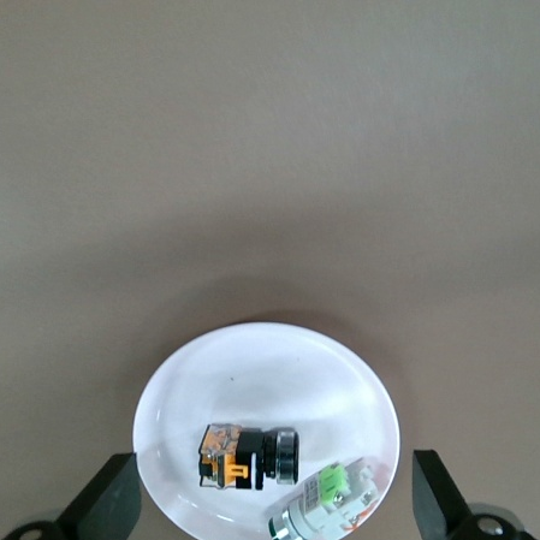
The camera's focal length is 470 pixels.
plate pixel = 267,372
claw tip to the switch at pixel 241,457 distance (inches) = 6.0
